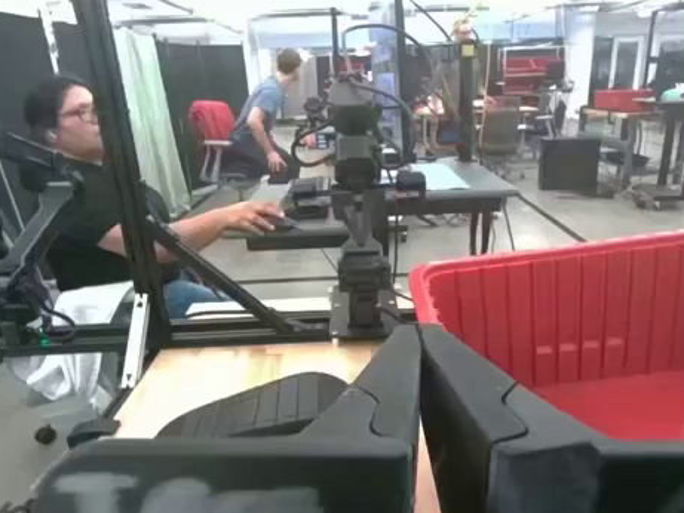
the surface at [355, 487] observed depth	3.6 centimeters
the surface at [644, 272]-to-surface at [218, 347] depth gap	25.7 centimeters
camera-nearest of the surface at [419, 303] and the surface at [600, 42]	The surface at [419, 303]
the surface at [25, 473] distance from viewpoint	176.5 centimeters
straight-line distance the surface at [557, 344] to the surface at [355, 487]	66.5 centimeters
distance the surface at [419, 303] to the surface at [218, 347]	45.1 centimeters
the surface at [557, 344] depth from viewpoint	62.8 centimeters
